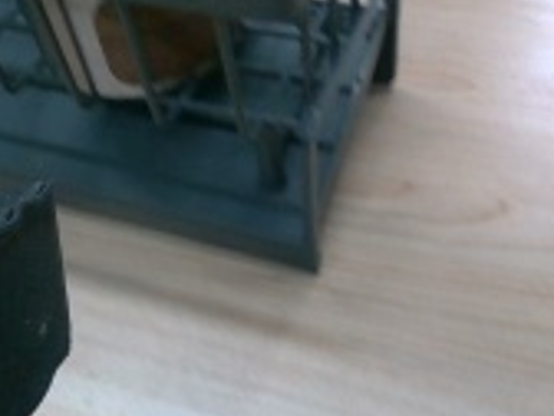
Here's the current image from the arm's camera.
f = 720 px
Operator: Does the camera see the surface at (417,411) from a shorter distance than the surface at (136,150)? Yes or no?
Robot: yes
Operator: How far back from the lens is the surface at (479,160)? Reply in plain English.
Robot: The distance from the camera to the surface at (479,160) is 25 centimeters.
Operator: How far is the surface at (179,57) from where the picture was taken? Reply in plain English.
Robot: The range from the camera to the surface at (179,57) is 21 centimeters.
Operator: From where this photo was taken, how far away is the surface at (166,272)? Reply in plain English.
Robot: The depth at the surface at (166,272) is 24 centimeters.
Operator: So is the surface at (321,80) further from the camera than 13 centimeters, would you say? Yes or no?
Robot: yes
Operator: Are the camera and the surface at (394,133) more than 60 centimeters apart? Yes or no?
Robot: no
Operator: Not the pixel distance, the real one: how far is the surface at (166,272) from the surface at (136,150)? Reply in plain English.
Robot: A string stretched from the surface at (166,272) to the surface at (136,150) would measure 4 centimeters.
